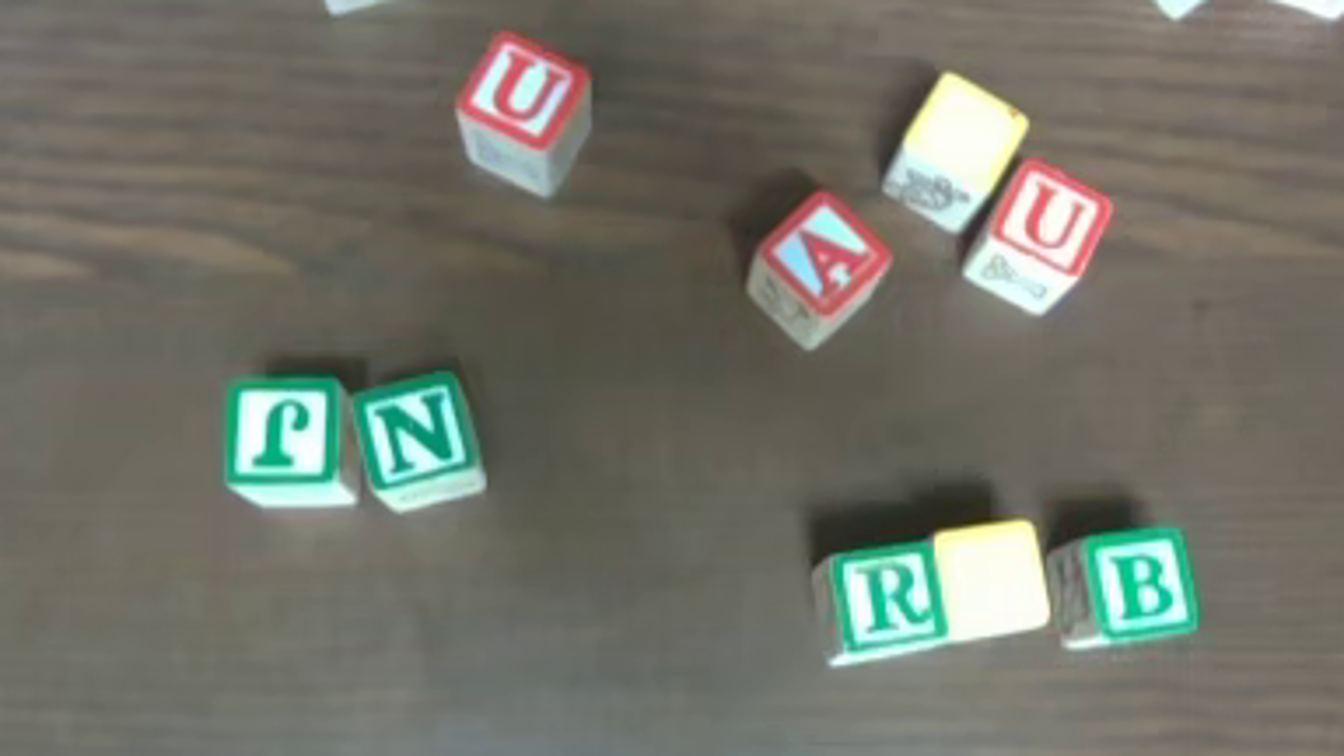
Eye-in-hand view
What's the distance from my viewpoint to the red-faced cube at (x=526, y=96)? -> 33.0 centimetres
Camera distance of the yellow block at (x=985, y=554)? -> 31.9 centimetres
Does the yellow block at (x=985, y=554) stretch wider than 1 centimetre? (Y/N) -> Y
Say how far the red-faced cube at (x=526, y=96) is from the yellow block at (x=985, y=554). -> 18.6 centimetres
